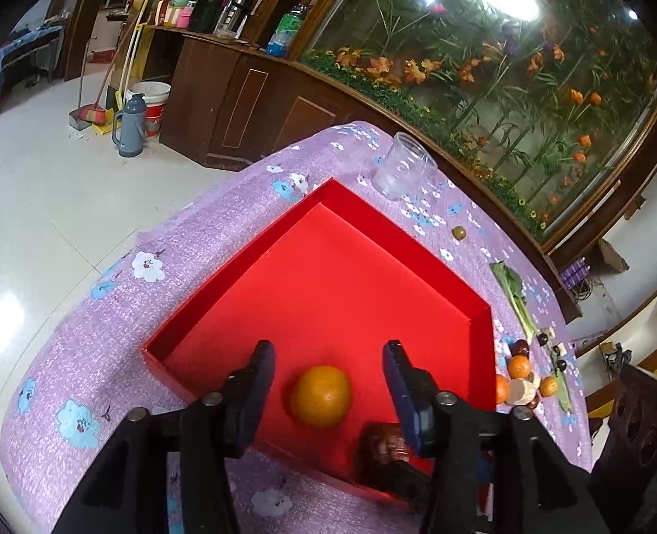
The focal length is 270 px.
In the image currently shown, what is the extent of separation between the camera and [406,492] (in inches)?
3.58

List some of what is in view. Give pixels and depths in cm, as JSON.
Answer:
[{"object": "red tray", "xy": [226, 266], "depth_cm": 14.3}, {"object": "brown date", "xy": [381, 445], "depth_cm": 12.7}, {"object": "orange", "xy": [321, 395], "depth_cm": 11.9}]

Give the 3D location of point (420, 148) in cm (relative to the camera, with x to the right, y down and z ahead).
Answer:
(14.1, -18.3, 36.8)

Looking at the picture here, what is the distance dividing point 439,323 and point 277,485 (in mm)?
215

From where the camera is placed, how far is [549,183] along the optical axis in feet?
3.616

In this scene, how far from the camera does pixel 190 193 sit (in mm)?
1199

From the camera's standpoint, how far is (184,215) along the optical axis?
0.192m

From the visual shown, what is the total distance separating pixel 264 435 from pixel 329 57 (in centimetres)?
147.6

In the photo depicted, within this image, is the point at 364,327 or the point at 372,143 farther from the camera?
the point at 372,143

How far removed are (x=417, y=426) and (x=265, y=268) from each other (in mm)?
152

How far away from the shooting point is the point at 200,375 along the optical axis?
12.5 cm

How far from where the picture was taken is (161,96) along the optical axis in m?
1.102

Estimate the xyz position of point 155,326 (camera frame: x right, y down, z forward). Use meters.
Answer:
(-0.093, 0.031, 0.121)

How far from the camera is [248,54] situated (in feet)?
3.086

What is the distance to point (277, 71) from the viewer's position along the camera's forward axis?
107.8 cm

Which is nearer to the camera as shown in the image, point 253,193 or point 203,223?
point 203,223

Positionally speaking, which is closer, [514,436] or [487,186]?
[514,436]

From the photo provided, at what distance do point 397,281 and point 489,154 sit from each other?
1331mm
